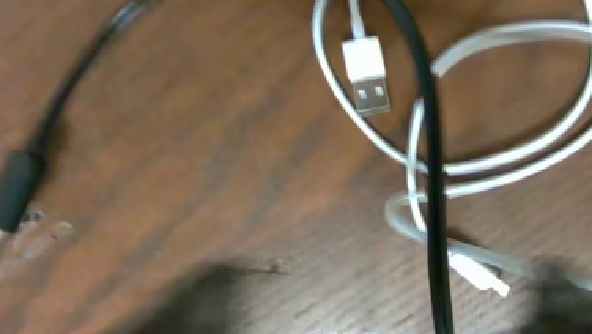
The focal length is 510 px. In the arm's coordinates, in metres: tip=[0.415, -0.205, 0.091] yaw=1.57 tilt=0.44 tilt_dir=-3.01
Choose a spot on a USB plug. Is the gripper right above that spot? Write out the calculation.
USB plug: pixel (364, 54)
Where the gripper would land: (388, 224)
Gap right in the image ~ -0.009 m
Gap up in the image ~ 0.063 m
Image right, in the arm's axes = (cos(yaw), sin(yaw)) = (cos(1.57), sin(1.57)) = (0.001, 1.000)
Image up, in the arm's axes = (-sin(yaw), cos(yaw)) = (-1.000, 0.001)
Move = gap right * image right + gap up * image up = -0.009 * (0.001, 1.000) + 0.063 * (-1.000, 0.001) = (-0.063, -0.009) m
Goal = tip + move = (0.415, -0.205) + (-0.063, -0.009) = (0.352, -0.214) m
Length of the move = sqrt((-0.063)**2 + (-0.009)**2) = 0.064 m
Lined up (within 0.02 m)? 0.064 >= 0.02, so no
